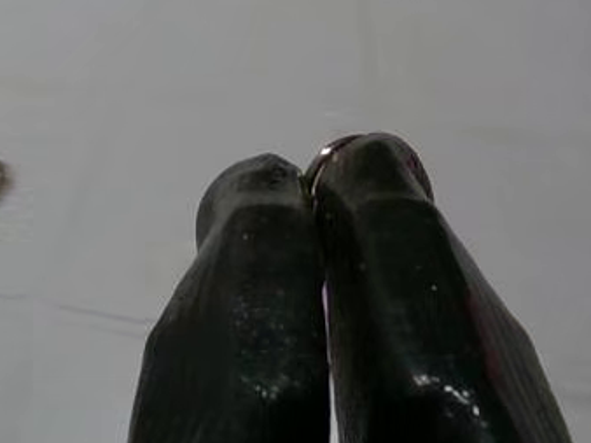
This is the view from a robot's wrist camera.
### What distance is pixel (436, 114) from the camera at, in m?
About 0.286 m.

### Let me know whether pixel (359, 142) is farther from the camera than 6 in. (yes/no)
No.

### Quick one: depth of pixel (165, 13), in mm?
About 347 mm.

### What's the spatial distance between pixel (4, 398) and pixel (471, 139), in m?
About 0.184 m.

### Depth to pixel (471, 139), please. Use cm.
About 27.5 cm.

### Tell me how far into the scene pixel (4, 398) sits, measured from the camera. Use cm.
About 20.0 cm.

